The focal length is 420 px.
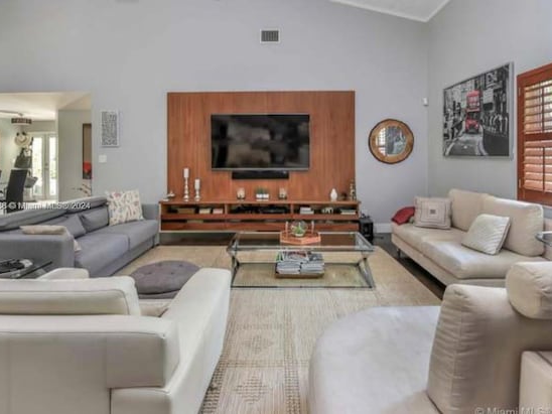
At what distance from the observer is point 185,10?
6631mm

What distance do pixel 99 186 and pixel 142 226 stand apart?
204cm

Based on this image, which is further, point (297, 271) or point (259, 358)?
point (297, 271)

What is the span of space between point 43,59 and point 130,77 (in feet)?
4.79

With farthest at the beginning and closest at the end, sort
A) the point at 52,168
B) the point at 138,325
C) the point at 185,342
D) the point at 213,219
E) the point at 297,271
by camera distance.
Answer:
the point at 52,168 > the point at 213,219 > the point at 297,271 > the point at 185,342 > the point at 138,325

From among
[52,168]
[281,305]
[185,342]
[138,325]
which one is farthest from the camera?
[52,168]

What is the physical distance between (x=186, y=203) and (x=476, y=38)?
455 centimetres

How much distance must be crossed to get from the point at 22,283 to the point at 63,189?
816 cm

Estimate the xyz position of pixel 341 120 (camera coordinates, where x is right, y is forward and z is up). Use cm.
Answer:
(105, 663, 138)

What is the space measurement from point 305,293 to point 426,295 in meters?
1.11

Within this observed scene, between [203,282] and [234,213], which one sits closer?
[203,282]

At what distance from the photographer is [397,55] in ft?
21.6

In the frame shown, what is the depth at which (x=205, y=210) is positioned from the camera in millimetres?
6530

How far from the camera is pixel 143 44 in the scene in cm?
668

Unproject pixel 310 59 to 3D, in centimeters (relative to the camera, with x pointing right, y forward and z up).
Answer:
(55, 658, 232)

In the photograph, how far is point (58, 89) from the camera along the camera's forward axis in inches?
269

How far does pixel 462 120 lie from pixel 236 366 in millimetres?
4454

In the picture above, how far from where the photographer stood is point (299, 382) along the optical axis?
2295 millimetres

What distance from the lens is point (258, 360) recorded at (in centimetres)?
256

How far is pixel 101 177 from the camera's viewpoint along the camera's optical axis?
6.89 meters

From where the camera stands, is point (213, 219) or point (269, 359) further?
point (213, 219)

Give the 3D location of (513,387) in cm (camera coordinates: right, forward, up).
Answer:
(64, 111, -49)

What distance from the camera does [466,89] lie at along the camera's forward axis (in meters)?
5.28
